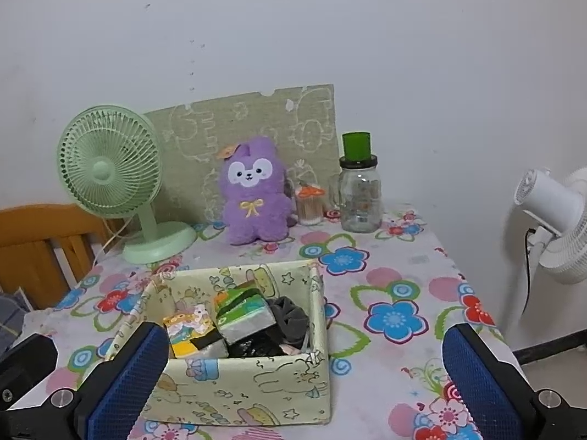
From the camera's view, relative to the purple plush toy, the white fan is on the right.
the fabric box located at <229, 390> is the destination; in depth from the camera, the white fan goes closer
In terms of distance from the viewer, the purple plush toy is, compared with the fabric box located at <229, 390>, farther.
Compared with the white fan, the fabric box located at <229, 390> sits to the left in the photo.
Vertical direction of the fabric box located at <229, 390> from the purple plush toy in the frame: down
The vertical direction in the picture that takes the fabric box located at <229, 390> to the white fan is up.
